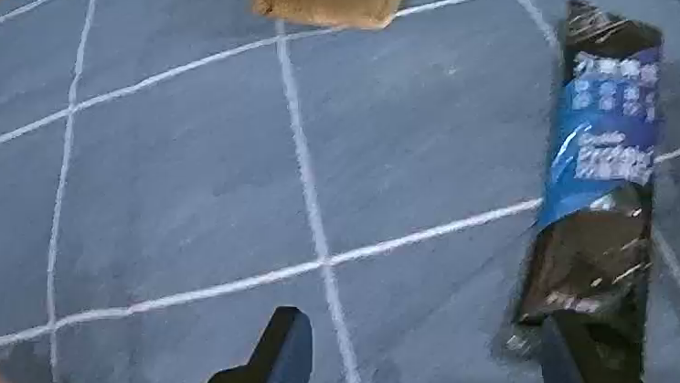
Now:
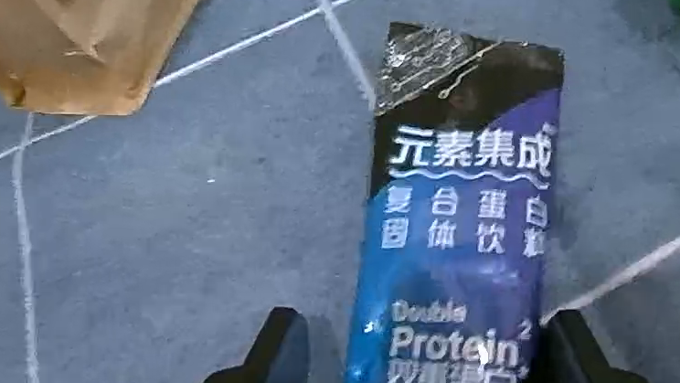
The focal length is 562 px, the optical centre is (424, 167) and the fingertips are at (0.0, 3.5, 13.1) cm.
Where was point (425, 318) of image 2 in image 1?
[599, 142]
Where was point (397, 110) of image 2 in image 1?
[576, 44]
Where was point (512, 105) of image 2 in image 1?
[637, 50]
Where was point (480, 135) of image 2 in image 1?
[621, 62]
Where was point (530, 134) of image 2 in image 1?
[647, 65]
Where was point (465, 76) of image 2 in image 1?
[611, 33]
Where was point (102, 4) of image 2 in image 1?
out of view
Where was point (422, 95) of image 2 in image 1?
[589, 39]
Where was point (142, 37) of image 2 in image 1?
out of view
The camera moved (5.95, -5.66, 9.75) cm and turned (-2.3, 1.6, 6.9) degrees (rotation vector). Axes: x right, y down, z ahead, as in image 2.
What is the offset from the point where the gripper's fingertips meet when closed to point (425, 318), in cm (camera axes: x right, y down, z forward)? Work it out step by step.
Same point in image 1: (599, 142)
Lens distortion: small
Corrected for the turn = (599, 142) rotated by (2.3, -1.6, -6.9) degrees = (577, 100)
Shift in y = 100 − 318 = -218 px
Pixels from centre = 100 − 167 = -67 px
Depth = (focal length × move down − pixels from centre × move ahead) / shift = (562 × (-5.66) − (-67) × 9.75) / (-218) = (-3180.92 − (-653.25)) / (-218) = -2527.67 / (-218) = 11.6 cm
Right of the camera = (x − centre x) × depth / focal length = (425 − 424) × 11.6 / 562 = 0.0 cm
Down from the camera = (y − centre y) × depth / focal length = (318 − 167) × 11.6 / 562 = 3.1 cm
From the fingertips = (right, down, depth) − fingertips = (0.0, 3.1, 11.6) − (0.0, 3.5, 13.1) = (0.0, -0.4, -1.5) cm
Would closing now pinch that exact spot? yes
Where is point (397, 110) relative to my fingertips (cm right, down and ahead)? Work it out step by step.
Same point in image 1: (576, 44)
Lens distortion: small
Corrected for the turn = (576, 44) rotated by (2.3, -1.6, -6.9) degrees = (544, 5)
Shift in x = 544 − 397 = 147 px
Pixels from centre = 544 − 424 = 120 px
Depth = (focal length × move right − pixels from centre × move ahead) / shift = (562 × 5.95 − 120 × 9.75) / 147 = (3343.9 − 1170) / 147 = 2173.9 / 147 = 14.8 cm
Right of the camera = (x − centre x) × depth / focal length = (397 − 424) × 14.8 / 562 = -0.7 cm
Down from the camera = (y − centre y) × depth / focal length = (110 − 167) × 14.8 / 562 = -1.5 cm
From the fingertips = (right, down, depth) − fingertips = (-0.7, -1.5, 14.8) − (0.0, 3.5, 13.1) = (-0.7, -5.0, 1.7) cm
Would closing now pinch that exact spot? no
